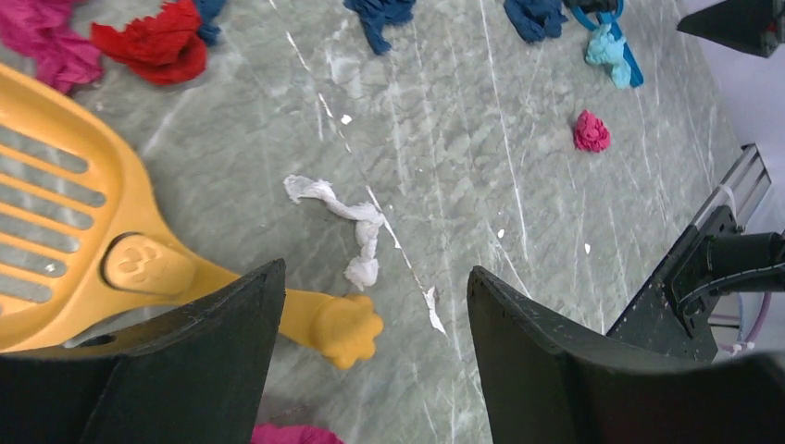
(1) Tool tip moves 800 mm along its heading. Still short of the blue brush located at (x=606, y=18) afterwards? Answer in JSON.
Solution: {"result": false}
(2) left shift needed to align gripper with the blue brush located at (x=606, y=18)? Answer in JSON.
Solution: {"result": false}
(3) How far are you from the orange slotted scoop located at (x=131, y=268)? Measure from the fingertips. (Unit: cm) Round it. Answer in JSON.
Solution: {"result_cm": 9}
